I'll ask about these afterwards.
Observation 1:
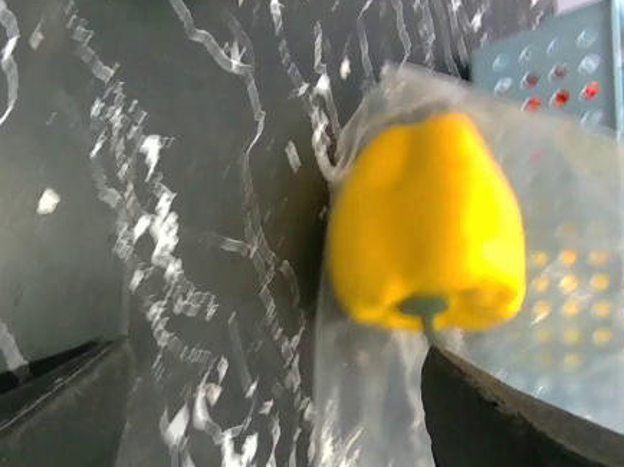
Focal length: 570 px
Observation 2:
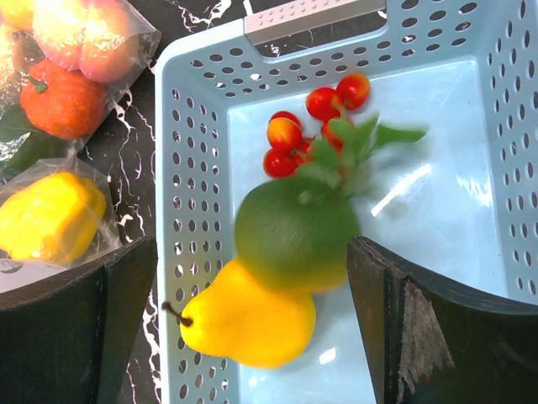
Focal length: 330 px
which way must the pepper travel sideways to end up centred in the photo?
right
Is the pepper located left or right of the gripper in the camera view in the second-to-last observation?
right
